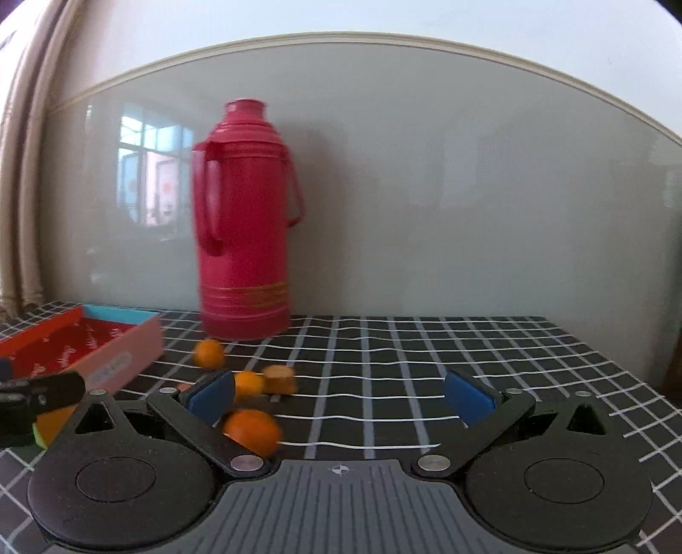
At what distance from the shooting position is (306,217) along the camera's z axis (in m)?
0.549

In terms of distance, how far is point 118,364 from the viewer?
0.281 metres

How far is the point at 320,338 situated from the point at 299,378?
0.386ft

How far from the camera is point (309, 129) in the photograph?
51.6 centimetres

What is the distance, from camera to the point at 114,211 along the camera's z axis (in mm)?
562

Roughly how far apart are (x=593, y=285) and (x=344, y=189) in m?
0.585

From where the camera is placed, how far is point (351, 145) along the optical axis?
520 millimetres

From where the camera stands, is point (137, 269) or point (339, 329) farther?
point (137, 269)

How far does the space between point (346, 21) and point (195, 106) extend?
35.1 cm

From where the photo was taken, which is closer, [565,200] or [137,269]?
[565,200]

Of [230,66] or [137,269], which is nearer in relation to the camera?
[230,66]

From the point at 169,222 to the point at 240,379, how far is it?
43.3 centimetres

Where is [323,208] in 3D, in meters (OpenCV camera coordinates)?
(-0.025, -0.148, 0.544)

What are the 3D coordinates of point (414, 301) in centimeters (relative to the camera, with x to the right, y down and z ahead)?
(13.9, 1.6, 56.8)

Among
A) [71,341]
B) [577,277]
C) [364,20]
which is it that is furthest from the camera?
[577,277]

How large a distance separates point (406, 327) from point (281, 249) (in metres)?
0.231

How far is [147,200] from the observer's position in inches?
21.86

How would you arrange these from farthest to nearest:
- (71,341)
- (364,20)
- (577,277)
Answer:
(577,277), (364,20), (71,341)

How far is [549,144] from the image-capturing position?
49.2cm

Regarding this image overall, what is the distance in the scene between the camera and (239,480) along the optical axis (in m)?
0.052

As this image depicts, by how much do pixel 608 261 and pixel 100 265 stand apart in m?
1.174

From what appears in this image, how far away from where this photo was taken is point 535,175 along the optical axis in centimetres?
50.9

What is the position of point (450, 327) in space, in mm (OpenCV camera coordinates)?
(186, 57, 503)
